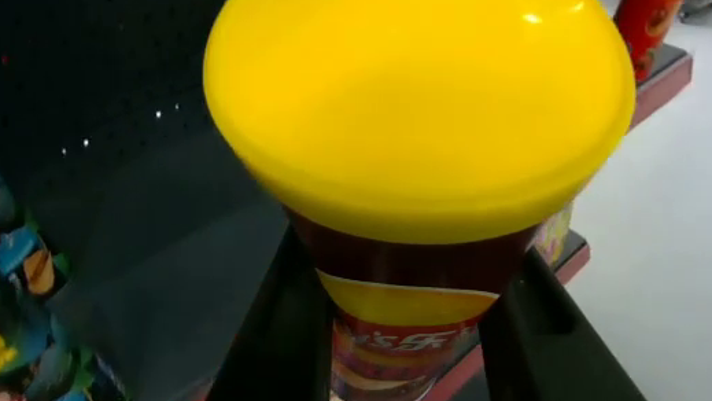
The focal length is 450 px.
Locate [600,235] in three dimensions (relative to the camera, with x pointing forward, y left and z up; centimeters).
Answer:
(161.3, -90.7, -13.1)

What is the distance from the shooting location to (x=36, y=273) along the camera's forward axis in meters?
0.34

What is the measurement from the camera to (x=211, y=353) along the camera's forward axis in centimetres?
31.5

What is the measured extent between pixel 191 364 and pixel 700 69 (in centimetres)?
288.1

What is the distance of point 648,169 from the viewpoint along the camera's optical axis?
1.86 m

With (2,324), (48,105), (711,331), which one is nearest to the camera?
(2,324)

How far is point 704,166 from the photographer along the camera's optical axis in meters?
1.88

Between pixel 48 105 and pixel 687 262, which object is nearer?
pixel 48 105

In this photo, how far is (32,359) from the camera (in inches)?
8.08

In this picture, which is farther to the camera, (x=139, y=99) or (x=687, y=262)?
(x=687, y=262)

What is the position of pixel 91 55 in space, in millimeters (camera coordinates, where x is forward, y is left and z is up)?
(430, 251, 137)

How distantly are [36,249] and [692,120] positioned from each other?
2.59 m

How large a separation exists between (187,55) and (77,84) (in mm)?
109

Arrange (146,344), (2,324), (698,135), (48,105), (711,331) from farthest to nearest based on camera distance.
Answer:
(698,135) → (711,331) → (48,105) → (146,344) → (2,324)

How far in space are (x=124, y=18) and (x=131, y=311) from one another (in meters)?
0.28

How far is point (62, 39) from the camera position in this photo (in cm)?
41.0

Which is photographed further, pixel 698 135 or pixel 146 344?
pixel 698 135

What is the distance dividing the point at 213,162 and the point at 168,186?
0.05 metres

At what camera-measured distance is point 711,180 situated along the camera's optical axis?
182.2 cm

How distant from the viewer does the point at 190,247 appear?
39.3cm

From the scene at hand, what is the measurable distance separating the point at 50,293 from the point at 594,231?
5.550 feet

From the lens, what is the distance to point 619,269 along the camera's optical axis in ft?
4.96

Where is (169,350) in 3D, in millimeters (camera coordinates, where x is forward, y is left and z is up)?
(320, 135, -109)
